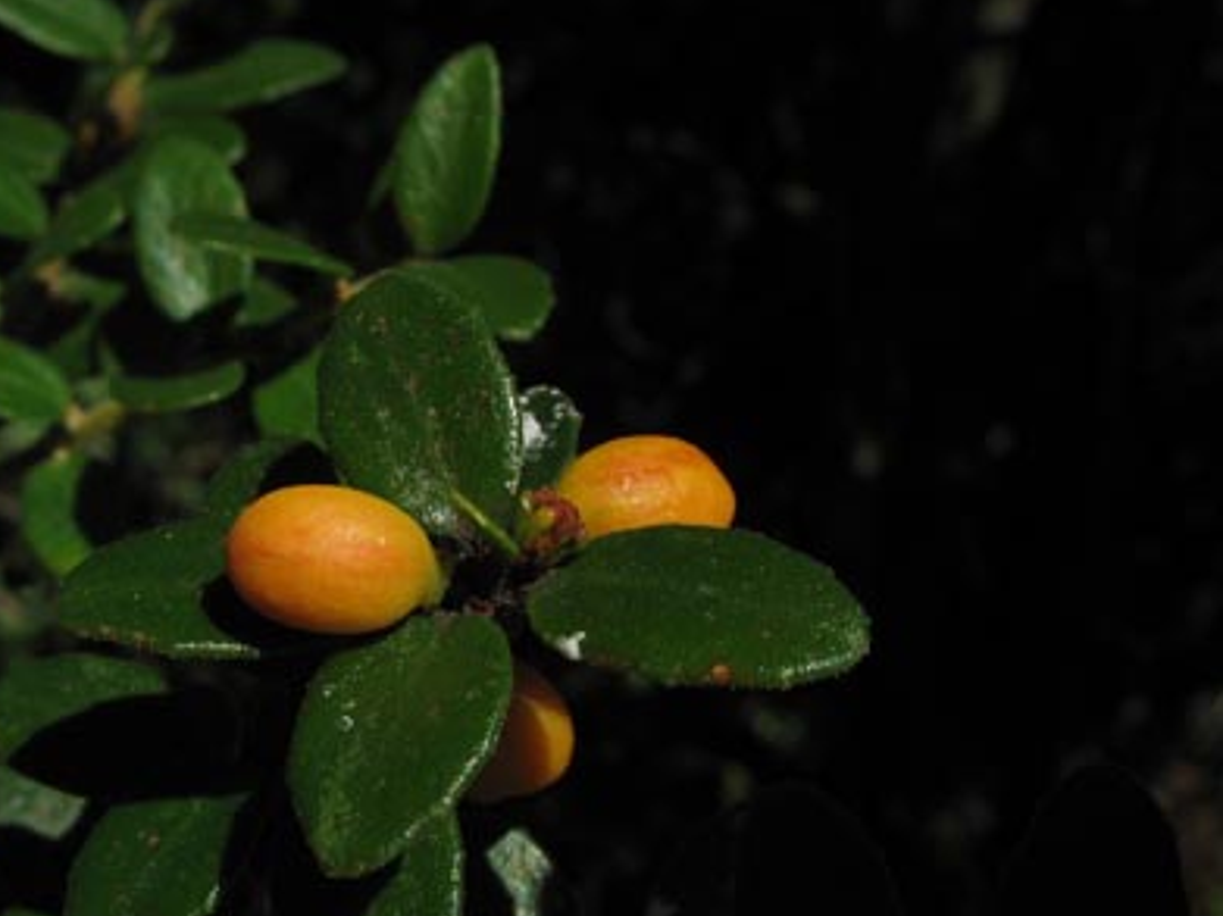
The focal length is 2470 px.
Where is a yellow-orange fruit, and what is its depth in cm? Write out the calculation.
Position in the image: (329, 561)
Edges: (226, 545), (439, 576)
Size in the image = √((439 − 226)² + (576 − 545)²) = 215 px
Actual size ≈ 1.3 cm
Depth = focal length × actual size / size in the image = 2470 × 1.3 / 215 = 14.9 cm
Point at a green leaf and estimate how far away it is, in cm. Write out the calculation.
Position in the image: (702, 611)
Edges: (530, 592), (867, 626)
Size in the image = √((867 − 530)² + (626 − 592)²) = 339 px
Actual size ≈ 2.0 cm
Depth = focal length × actual size / size in the image = 2470 × 2.0 / 339 = 14.6 cm
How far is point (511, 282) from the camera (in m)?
0.19
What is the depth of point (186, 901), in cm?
15.9
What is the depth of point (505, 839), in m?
0.18
